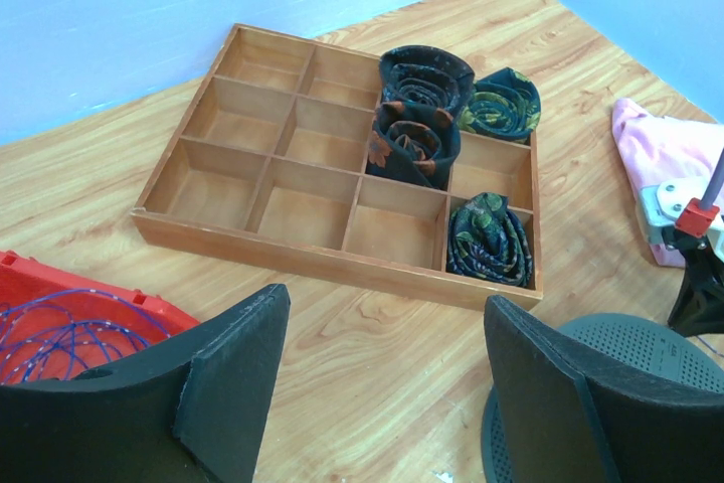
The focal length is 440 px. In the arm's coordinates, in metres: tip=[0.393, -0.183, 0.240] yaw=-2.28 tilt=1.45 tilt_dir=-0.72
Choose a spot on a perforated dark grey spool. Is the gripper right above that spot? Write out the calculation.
Perforated dark grey spool: at (636, 341)
Going straight down, the gripper lands at: (350, 424)
Offset right in the image ≈ 0.216 m
Offset up in the image ≈ 0.059 m
Image right, in the arm's axes = (cos(yaw), sin(yaw)) = (cos(-2.28), sin(-2.28)) = (-0.651, -0.759)
Image up, in the arm's axes = (-sin(yaw), cos(yaw)) = (0.759, -0.651)
Move = offset right × image right + offset up × image up = 0.216 × (-0.651, -0.759) + 0.059 × (0.759, -0.651) = (-0.096, -0.202) m
New position = tip + move = (0.393, -0.183) + (-0.096, -0.202) = (0.297, -0.385) m
Length of the move = √((-0.096)² + (-0.202)²) = 0.224 m
Lined up (within 0.02 m)? 0.224 ≥ 0.02, so no
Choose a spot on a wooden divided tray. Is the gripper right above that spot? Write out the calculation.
Wooden divided tray: at (262, 196)
Going straight down, the gripper lands at: (350, 424)
Offset right in the image ≈ -0.096 m
Offset up in the image ≈ 0.185 m
Image right, in the arm's axes = (cos(yaw), sin(yaw)) = (cos(-2.28), sin(-2.28)) = (-0.651, -0.759)
Image up, in the arm's axes = (-sin(yaw), cos(yaw)) = (0.759, -0.651)
Move = offset right × image right + offset up × image up = -0.096 × (-0.651, -0.759) + 0.185 × (0.759, -0.651) = (0.203, -0.048) m
New position = tip + move = (0.393, -0.183) + (0.203, -0.048) = (0.596, -0.231) m
Length of the move = √(0.203² + (-0.048)²) = 0.209 m
Lined up (within 0.02 m)? 0.209 ≥ 0.02, so no
